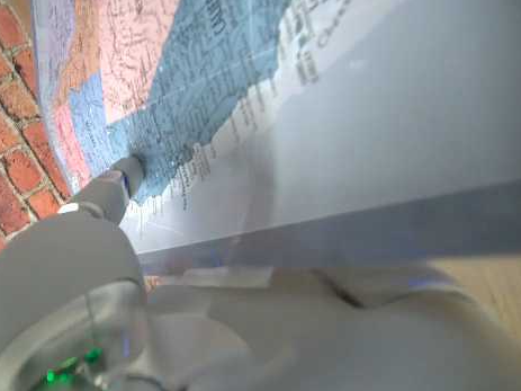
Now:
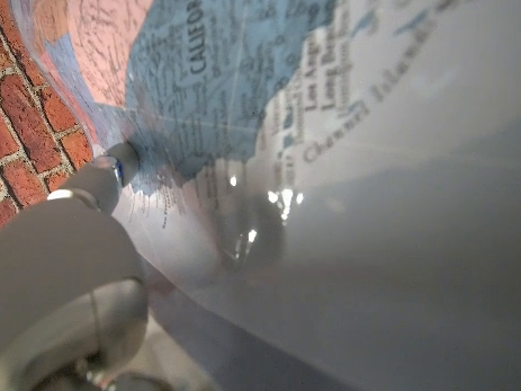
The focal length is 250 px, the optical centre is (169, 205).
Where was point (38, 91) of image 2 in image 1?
[2, 158]
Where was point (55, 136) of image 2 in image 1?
[21, 197]
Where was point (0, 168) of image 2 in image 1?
out of view
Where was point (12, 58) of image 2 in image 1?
out of view
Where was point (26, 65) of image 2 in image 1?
out of view
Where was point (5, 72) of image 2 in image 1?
out of view
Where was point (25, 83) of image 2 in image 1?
out of view
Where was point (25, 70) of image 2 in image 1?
out of view
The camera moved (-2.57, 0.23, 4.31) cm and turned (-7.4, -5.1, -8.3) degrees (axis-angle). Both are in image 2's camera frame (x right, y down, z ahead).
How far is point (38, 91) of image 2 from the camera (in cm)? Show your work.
Match in image 1: (2, 158)
Lens distortion: small, but non-square pixels can throw off triangulation
Depth by eye ≈ 53.1 cm
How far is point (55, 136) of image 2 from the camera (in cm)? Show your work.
Match in image 1: (21, 197)
Lens distortion: small, but non-square pixels can throw off triangulation
Depth by eye ≈ 55.1 cm
